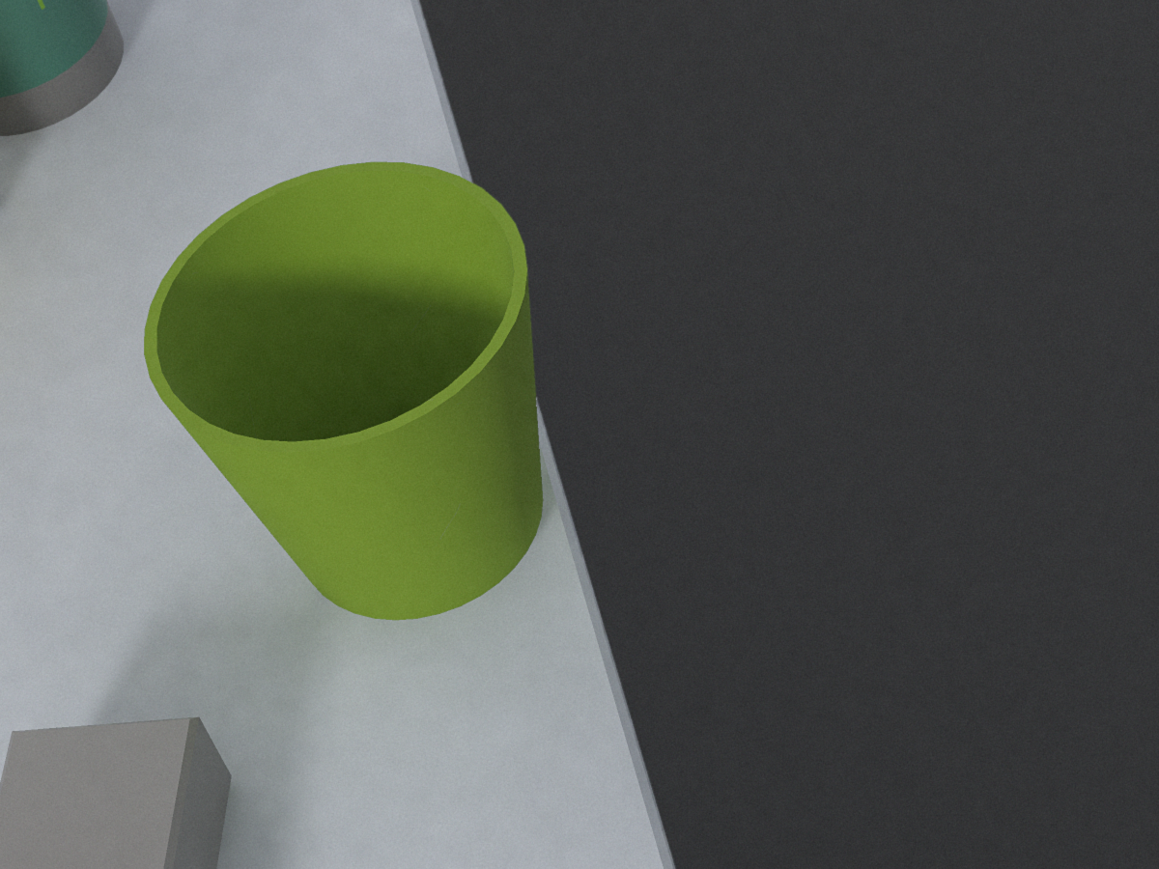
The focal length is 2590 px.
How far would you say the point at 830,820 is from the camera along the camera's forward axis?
4.453 ft

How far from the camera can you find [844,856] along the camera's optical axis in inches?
52.80

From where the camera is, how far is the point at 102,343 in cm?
70.6

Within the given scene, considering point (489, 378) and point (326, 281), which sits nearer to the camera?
point (489, 378)

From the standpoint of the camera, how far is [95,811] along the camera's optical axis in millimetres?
569

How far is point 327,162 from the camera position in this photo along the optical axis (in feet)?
2.41

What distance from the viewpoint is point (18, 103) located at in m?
0.76

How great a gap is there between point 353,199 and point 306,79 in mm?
157

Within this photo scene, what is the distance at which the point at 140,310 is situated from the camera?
0.71 metres

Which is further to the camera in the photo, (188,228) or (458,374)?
(188,228)

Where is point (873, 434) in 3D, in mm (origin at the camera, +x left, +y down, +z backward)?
(-173, 0, -1522)

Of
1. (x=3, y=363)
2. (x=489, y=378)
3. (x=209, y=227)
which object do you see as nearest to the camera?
(x=489, y=378)

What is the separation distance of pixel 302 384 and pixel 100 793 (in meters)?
0.12

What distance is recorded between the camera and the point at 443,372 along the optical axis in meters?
0.65

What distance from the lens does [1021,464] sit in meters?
1.49

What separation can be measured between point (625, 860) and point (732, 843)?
0.81 metres

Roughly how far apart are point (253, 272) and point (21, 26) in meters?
0.17

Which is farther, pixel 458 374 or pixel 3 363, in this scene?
pixel 3 363

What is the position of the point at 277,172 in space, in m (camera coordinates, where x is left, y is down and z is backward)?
(0.086, -0.075, -0.737)

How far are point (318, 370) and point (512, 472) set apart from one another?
0.225ft

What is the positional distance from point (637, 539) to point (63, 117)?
0.77 metres

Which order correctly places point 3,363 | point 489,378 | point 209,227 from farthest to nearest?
point 3,363 > point 209,227 > point 489,378

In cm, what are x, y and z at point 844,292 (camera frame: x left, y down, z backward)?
(-16.4, -8.8, -160.1)
